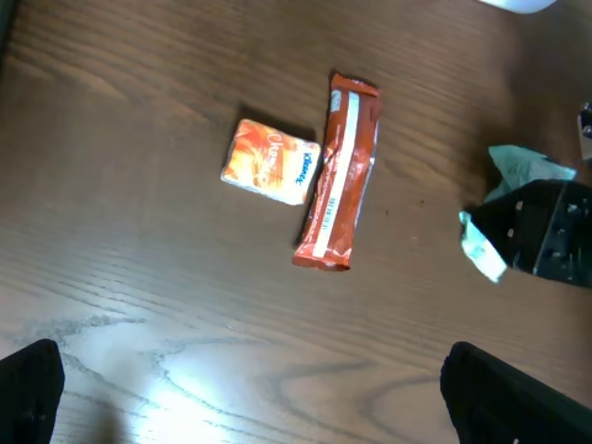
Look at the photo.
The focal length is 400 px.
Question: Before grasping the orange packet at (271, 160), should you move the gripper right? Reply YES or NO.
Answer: YES

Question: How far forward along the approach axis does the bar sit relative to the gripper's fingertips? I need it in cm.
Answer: 25.8 cm

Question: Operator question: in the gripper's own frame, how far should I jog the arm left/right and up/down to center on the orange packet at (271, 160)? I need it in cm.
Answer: right 1.8 cm, then down 2.8 cm

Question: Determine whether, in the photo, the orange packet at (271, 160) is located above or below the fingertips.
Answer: above

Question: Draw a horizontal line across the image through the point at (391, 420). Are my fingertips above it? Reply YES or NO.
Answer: YES

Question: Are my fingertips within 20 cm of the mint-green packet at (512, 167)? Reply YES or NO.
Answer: NO

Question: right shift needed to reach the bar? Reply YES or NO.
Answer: YES

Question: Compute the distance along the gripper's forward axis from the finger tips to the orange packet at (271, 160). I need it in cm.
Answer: 25.1 cm

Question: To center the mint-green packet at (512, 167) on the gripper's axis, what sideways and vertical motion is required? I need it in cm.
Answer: right 24.9 cm, then down 4.6 cm

